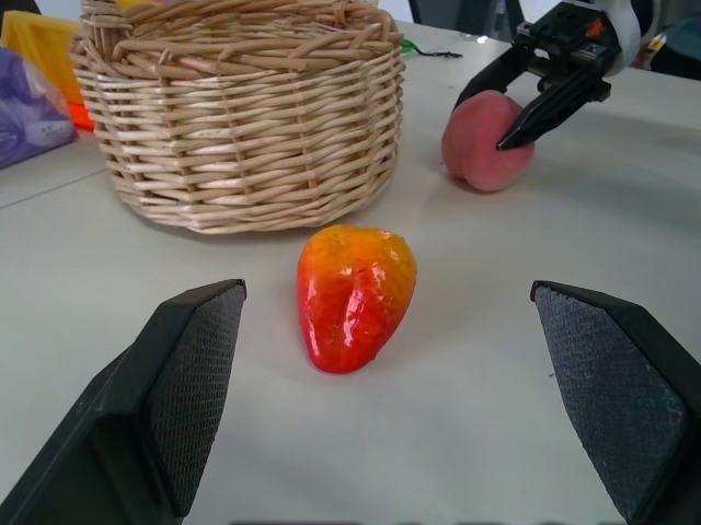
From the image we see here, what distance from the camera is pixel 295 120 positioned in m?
0.219

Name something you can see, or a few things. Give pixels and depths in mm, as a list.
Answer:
- mango [356, 294]: 182 mm

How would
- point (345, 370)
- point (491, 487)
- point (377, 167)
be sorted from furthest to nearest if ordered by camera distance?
point (377, 167)
point (345, 370)
point (491, 487)

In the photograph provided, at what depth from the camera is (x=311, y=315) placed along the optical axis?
187mm

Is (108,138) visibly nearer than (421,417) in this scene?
No

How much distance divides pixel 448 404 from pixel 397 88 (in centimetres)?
19.6

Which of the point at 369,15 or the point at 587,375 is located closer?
the point at 587,375

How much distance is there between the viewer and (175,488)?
66mm

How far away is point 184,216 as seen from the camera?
9.39 inches

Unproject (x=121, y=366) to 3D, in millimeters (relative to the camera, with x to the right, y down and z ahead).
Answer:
(-34, 15, 64)

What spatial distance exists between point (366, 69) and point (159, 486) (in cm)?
21.7

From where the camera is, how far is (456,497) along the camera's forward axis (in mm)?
147

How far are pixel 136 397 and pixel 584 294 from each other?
83mm

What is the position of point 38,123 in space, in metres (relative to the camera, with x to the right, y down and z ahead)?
(-0.242, -0.111, 0.332)

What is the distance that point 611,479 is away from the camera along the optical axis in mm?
74

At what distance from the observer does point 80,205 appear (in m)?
0.286

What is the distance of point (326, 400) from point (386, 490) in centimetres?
4.2

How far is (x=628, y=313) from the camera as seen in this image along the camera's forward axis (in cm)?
7.6
